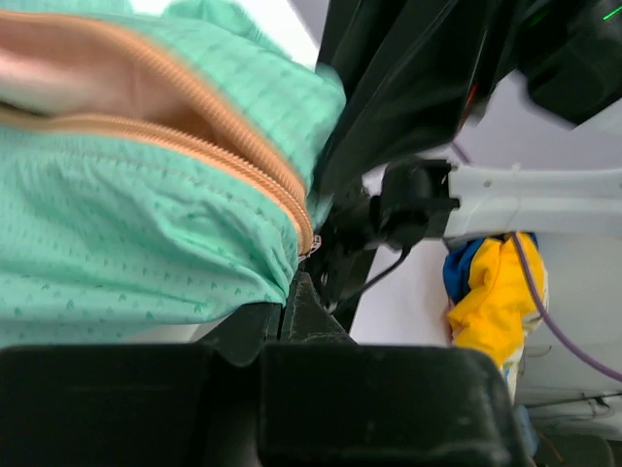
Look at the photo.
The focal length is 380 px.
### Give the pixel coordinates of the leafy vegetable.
I don't see the leafy vegetable anywhere in the frame.

